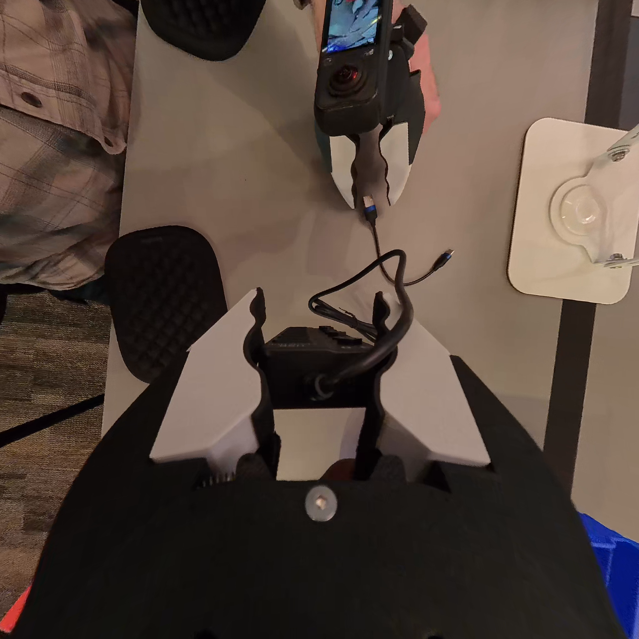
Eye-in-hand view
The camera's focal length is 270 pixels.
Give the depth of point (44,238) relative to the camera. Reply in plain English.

13.3 inches from the camera.

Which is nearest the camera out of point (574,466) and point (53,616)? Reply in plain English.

It looks like point (53,616) is nearer.

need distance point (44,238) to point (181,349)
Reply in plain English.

Looks like 9.1 inches.

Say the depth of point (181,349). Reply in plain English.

Looks like 12.4 inches.

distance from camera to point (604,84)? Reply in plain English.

About 13.8 inches.

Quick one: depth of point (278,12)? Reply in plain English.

It's 13.0 inches away.

